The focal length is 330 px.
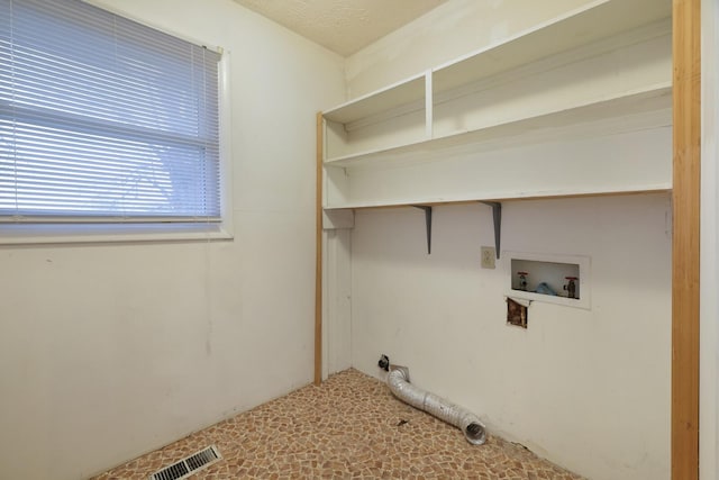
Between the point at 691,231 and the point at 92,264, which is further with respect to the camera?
the point at 92,264

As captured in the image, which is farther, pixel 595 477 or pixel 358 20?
pixel 358 20

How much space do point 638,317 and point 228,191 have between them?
214 cm

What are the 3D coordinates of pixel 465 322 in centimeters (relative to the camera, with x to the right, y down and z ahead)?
(64, 49, 196)

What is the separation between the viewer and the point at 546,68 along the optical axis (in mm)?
1586

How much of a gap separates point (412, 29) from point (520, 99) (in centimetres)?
92

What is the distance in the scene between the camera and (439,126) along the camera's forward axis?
200cm

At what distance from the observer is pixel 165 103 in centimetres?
171

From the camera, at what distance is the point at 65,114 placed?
4.72ft

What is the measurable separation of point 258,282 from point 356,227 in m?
0.88

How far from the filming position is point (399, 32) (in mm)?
2199

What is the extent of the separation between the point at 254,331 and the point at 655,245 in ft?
6.94

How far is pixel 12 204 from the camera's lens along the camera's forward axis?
1.34m

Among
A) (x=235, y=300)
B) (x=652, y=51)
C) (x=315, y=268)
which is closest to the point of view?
(x=652, y=51)

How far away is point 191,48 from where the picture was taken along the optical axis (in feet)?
5.84

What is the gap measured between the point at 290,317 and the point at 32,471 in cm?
136

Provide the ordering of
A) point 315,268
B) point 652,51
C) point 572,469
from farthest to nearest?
point 315,268 → point 572,469 → point 652,51

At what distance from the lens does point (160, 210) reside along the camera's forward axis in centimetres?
171

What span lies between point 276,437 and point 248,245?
1.12m

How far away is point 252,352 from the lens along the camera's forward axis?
210 centimetres

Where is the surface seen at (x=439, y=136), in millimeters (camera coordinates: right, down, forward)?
(412, -530, 1670)

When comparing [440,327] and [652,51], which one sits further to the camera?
[440,327]

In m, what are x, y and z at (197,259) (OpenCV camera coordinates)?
(-0.92, 0.11, 1.84)
